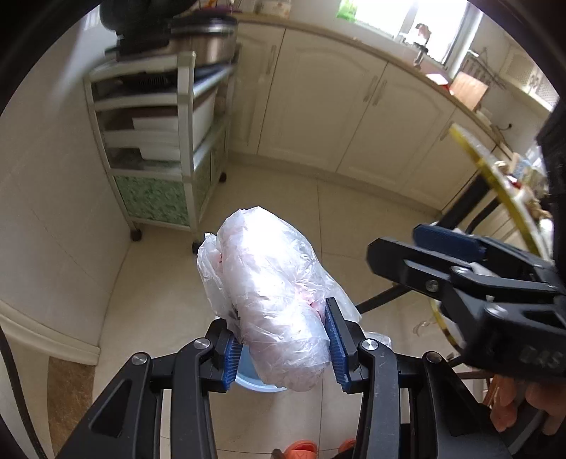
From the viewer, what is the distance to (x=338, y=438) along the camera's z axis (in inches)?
23.04

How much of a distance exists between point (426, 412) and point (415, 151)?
1.27 meters

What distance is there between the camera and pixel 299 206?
111.9 cm

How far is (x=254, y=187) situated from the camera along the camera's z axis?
111.7 cm

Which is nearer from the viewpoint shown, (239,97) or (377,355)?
(377,355)

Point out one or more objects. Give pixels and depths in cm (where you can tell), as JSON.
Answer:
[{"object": "yellow-rimmed table", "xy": [499, 186]}, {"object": "crumpled clear plastic bag", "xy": [272, 296]}, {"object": "cream tiled floor", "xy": [353, 218], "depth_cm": 117.3}, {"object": "blue bin", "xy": [247, 383]}, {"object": "steel pot", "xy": [208, 39]}]

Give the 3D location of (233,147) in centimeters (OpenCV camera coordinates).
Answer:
(-27.3, -54.2, 107.3)

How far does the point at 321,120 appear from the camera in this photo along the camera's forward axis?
36.08 inches

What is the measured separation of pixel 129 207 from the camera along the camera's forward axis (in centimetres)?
70.3

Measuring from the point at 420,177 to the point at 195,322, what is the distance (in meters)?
1.37

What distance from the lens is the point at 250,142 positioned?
1.04m

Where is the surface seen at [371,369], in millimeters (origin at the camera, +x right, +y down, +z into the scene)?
(29, 40, 65)

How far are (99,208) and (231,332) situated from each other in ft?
2.38

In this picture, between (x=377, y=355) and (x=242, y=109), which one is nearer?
(x=377, y=355)

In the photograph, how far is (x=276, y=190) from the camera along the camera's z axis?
1.14 meters

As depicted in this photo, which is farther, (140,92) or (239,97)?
(239,97)

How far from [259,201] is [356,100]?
0.67 meters

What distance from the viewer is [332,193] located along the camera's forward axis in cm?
124.1
